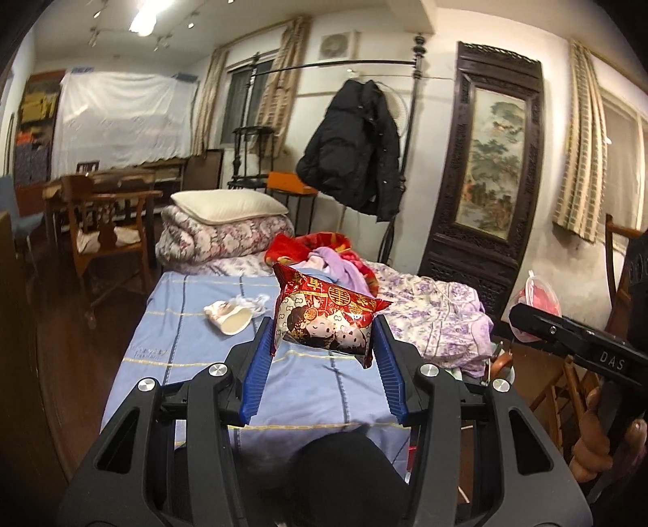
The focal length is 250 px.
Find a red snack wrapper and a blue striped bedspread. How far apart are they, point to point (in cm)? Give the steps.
Red snack wrapper: pixel (316, 313), depth ≈ 11.1 cm
Blue striped bedspread: pixel (318, 392), depth ≈ 36.2 cm
Difference across the image ≈ 19.0 cm
Depth difference = 36.2 − 11.1 = 25.1 cm
Straight-line distance = √(difference across the image² + depth difference²) = √(19.0² + 25.1²) = 31.5 cm
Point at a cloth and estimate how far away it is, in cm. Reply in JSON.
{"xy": [349, 159], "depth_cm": 102.7}
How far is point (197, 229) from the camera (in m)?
1.11
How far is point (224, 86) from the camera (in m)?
2.38
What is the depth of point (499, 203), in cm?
112.1
